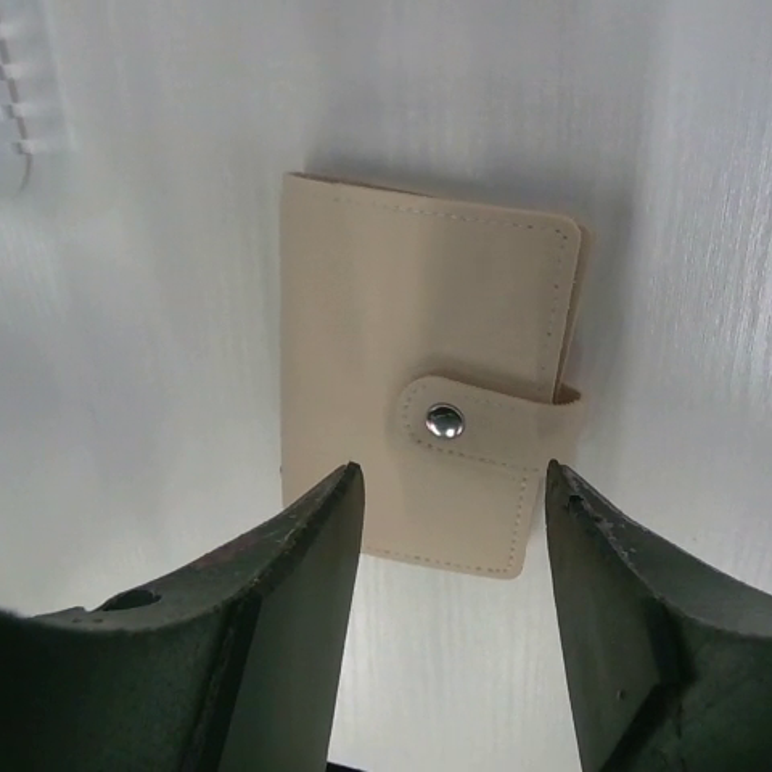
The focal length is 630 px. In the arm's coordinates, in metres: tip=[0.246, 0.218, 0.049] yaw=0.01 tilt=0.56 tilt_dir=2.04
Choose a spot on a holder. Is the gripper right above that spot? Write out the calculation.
Holder: pixel (422, 386)
Where the gripper would land: (467, 452)
Offset right in the image: about -0.011 m
Offset up in the image: about 0.018 m
Image right, in the arm's axes = (cos(yaw), sin(yaw)) = (cos(0.01), sin(0.01)) = (1.000, 0.010)
Image up, in the arm's axes = (-sin(yaw), cos(yaw)) = (-0.010, 1.000)
Move = offset right * image right + offset up * image up = -0.011 * (1.000, 0.010) + 0.018 * (-0.010, 1.000) = (-0.011, 0.018) m
Target = tip + move = (0.246, 0.218) + (-0.011, 0.018) = (0.235, 0.236) m
Distance to move = sqrt((-0.011)^2 + 0.018^2) = 0.021 m
Lined up (within 0.02 m)? 0.021 >= 0.02, so no
